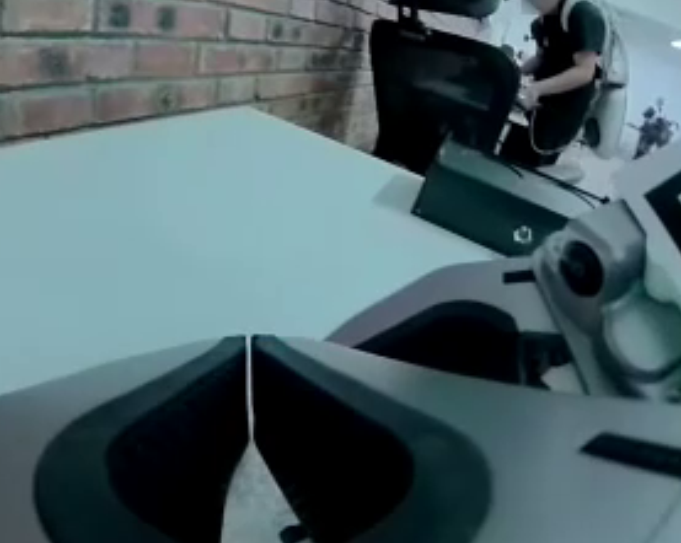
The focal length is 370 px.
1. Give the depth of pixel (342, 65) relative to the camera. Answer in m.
Close to 0.951 meters.
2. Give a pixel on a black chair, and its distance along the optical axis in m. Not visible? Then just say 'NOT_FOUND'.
(446, 60), 0.779 meters
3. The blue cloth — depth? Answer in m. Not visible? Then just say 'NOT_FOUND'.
NOT_FOUND
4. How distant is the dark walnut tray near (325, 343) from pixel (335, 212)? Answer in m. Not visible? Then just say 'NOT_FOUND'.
NOT_FOUND
